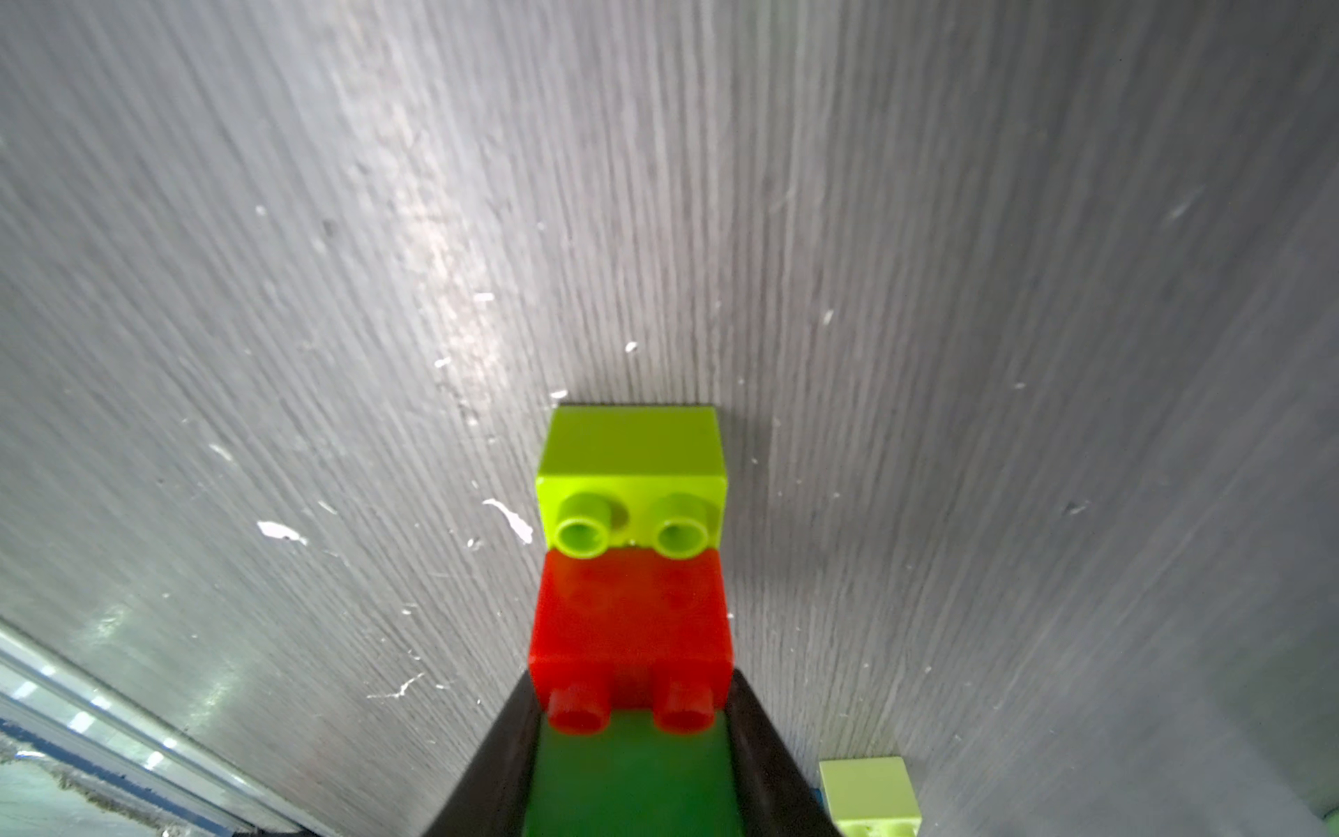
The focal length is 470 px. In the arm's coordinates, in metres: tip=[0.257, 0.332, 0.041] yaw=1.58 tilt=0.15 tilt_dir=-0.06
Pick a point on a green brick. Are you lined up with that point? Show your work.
Green brick: at (630, 784)
Where the gripper would land: (649, 563)
Error right in the image ≈ -0.003 m
Error up in the image ≈ 0.014 m (measured in the arm's xy plane; from this camera angle, the point appears below the landing spot)
Image right, in the arm's axes = (cos(yaw), sin(yaw)) = (cos(1.58), sin(1.58)) = (-0.009, 1.000)
Image up, in the arm's axes = (-sin(yaw), cos(yaw)) = (-1.000, -0.009)
Move = error right × image right + error up × image up = -0.003 × (-0.009, 1.000) + 0.014 × (-1.000, -0.009) = (-0.014, -0.003) m
New position = tip + move = (0.257, 0.332) + (-0.014, -0.003) = (0.243, 0.329) m
Distance to move = √((-0.014)² + (-0.003)²) = 0.014 m
Lined up (within 0.02 m)? 0.014 < 0.02, so yes
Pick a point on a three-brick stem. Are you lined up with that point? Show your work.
Three-brick stem: at (630, 616)
Where the gripper would land: (649, 563)
Error right in the image ≈ -0.004 m
Error up in the image ≈ 0.029 m (measured in the arm's xy plane; from this camera angle, the point appears below the landing spot)
Image right, in the arm's axes = (cos(yaw), sin(yaw)) = (cos(1.58), sin(1.58)) = (-0.009, 1.000)
Image up, in the arm's axes = (-sin(yaw), cos(yaw)) = (-1.000, -0.009)
Move = error right × image right + error up × image up = -0.004 × (-0.009, 1.000) + 0.029 × (-1.000, -0.009) = (-0.029, -0.004) m
New position = tip + move = (0.257, 0.332) + (-0.029, -0.004) = (0.228, 0.328) m
Distance to move = √((-0.029)² + (-0.004)²) = 0.029 m
Lined up (within 0.02 m)? 0.029 ≥ 0.02, so no
